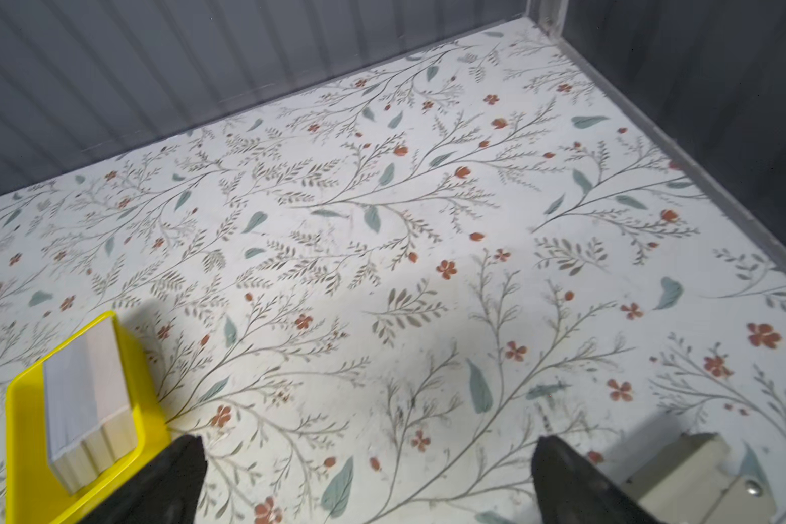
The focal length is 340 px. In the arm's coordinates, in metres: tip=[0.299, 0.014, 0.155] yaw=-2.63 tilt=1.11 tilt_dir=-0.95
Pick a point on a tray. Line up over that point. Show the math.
Tray: pixel (23, 489)
Where the gripper would land: (423, 497)
Error right in the image ≈ -0.271 m
Error up in the image ≈ 0.004 m
Image right, in the arm's axes = (cos(yaw), sin(yaw)) = (cos(-2.63), sin(-2.63)) = (-0.872, -0.490)
Image up, in the arm's axes = (-sin(yaw), cos(yaw)) = (0.490, -0.872)
Move = error right * image right + error up * image up = -0.271 * (-0.872, -0.490) + 0.004 * (0.490, -0.872) = (0.238, 0.129) m
Goal = tip + move = (0.299, 0.014) + (0.238, 0.129) = (0.537, 0.143) m
Length of the move = sqrt(0.238^2 + 0.129^2) = 0.271 m
Lined up before the move (within 0.02 m)? 0.271 >= 0.02, so no
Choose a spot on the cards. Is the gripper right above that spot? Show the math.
Cards: pixel (85, 395)
Where the gripper would land: (423, 497)
Error right in the image ≈ -0.229 m
Error up in the image ≈ 0.055 m
Image right, in the arm's axes = (cos(yaw), sin(yaw)) = (cos(-2.63), sin(-2.63)) = (-0.872, -0.490)
Image up, in the arm's axes = (-sin(yaw), cos(yaw)) = (0.490, -0.872)
Move = error right * image right + error up * image up = -0.229 * (-0.872, -0.490) + 0.055 * (0.490, -0.872) = (0.227, 0.064) m
Goal = tip + move = (0.299, 0.014) + (0.227, 0.064) = (0.526, 0.078) m
Length of the move = sqrt(0.227^2 + 0.064^2) = 0.236 m
Lined up (within 0.02 m)? 0.236 >= 0.02, so no
